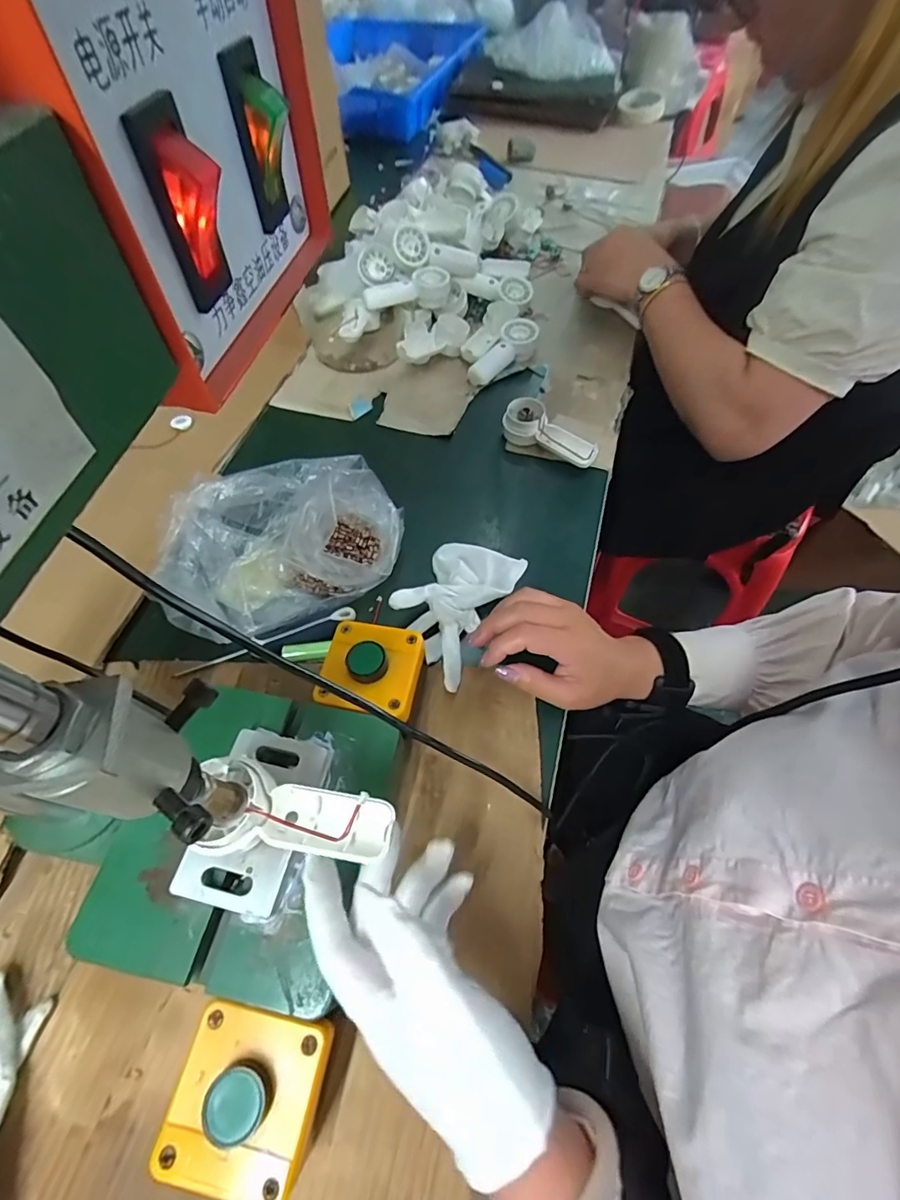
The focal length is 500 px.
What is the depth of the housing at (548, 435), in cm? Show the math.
Opposite edges: (502, 417), (597, 448)
True size ≈ 10.9 cm
Size in pixels = √((597 - 502)² + (448 - 417)²) = 100 px
Distance from the camera = focal length × true size / size in pixels = 500 × 10.9 / 100 = 54.5 cm
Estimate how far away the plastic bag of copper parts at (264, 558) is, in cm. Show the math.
Opposite edges: (154, 578), (403, 522)
True size ≈ 22.8 cm
Size in pixels = √((403 - 154)² + (578 - 522)²) = 255 px
Distance from the camera = focal length × true size / size in pixels = 500 × 22.8 / 255 = 44.7 cm
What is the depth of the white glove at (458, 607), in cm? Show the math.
Opposite edges: (525, 559), (449, 693)
True size ≈ 13.4 cm
Size in pixels = √((525 - 449)² + (693 - 559)²) = 154 px
Distance from the camera = focal length × true size / size in pixels = 500 × 13.4 / 154 = 43.5 cm
